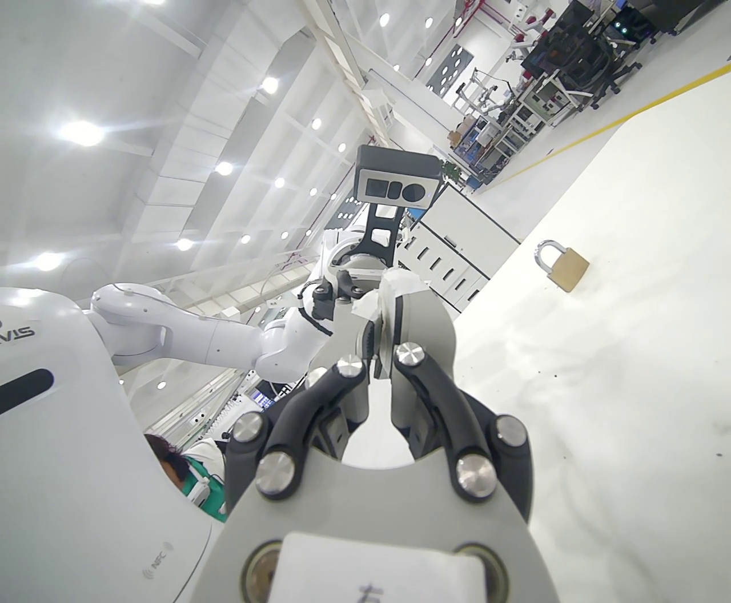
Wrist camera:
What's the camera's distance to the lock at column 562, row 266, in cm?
32.5 centimetres

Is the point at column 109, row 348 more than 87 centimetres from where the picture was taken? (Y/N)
N

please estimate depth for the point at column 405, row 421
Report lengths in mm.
92 millimetres

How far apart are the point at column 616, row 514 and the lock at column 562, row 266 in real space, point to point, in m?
0.257 metres

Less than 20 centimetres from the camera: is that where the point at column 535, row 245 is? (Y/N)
N

